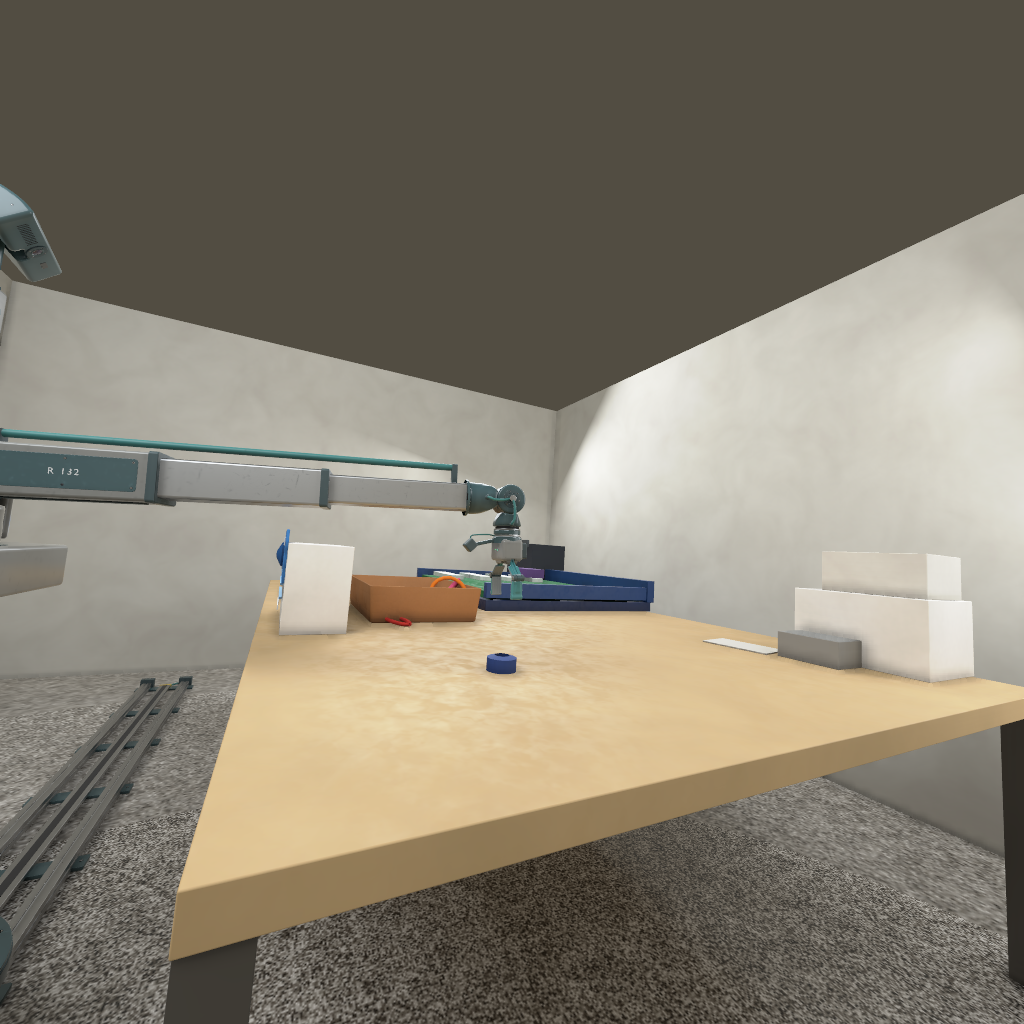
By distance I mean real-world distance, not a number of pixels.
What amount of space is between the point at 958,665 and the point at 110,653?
176.83 inches

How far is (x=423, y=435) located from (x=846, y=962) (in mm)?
3970

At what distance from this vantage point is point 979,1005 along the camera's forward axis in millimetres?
1083

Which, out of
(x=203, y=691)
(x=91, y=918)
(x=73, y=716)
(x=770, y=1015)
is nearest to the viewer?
(x=770, y=1015)

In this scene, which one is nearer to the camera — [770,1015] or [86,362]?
[770,1015]

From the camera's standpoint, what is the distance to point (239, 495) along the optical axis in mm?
868

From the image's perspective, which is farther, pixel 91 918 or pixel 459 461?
pixel 459 461

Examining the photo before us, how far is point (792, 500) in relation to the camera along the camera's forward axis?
251.8 cm

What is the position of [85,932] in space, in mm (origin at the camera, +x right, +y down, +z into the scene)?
(-1066, 1051, 1119)

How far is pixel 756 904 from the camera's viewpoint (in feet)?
4.468

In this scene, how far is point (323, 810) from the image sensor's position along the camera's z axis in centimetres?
45.3

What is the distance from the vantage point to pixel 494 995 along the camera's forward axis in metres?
1.028

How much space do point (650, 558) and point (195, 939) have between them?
11.033 feet

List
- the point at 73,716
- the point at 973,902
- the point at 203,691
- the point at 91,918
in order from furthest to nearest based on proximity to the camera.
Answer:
the point at 203,691
the point at 73,716
the point at 973,902
the point at 91,918

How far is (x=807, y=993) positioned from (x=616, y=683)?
3.041ft

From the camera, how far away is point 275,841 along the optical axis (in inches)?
15.82

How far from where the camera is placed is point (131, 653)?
3.157 m

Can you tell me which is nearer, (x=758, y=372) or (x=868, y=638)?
(x=868, y=638)

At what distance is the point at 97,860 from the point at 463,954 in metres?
1.165

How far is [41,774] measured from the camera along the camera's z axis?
180.7 centimetres

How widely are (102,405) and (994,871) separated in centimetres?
527.6

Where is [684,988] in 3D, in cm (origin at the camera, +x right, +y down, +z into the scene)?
(41.5, 114.6, 107.6)

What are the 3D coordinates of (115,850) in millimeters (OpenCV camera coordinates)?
(-1249, 1067, 1410)
